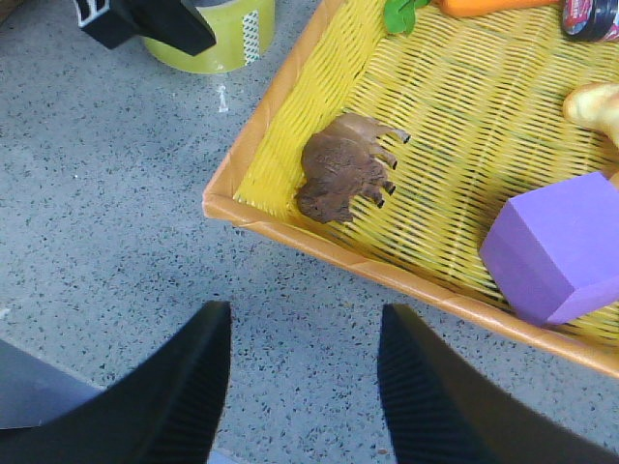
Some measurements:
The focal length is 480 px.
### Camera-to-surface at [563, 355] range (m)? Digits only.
0.216

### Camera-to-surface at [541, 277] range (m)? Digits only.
0.251

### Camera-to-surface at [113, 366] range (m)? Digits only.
0.268

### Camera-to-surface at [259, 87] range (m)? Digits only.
0.364

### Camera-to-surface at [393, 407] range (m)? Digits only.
0.100

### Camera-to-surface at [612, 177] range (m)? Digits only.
0.314

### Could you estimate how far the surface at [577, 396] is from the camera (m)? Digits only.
0.275

